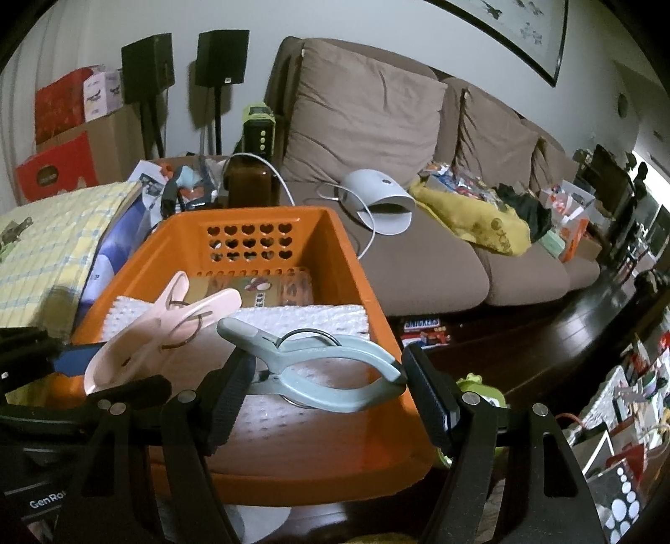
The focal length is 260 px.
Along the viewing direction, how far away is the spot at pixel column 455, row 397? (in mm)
74 millimeters
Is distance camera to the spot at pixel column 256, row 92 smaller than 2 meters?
Yes
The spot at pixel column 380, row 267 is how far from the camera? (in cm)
53.4 centimeters
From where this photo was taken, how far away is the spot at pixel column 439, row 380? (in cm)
8.3 centimeters
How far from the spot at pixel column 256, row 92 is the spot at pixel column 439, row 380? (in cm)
116.3 centimeters
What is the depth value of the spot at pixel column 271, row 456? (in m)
0.130 meters
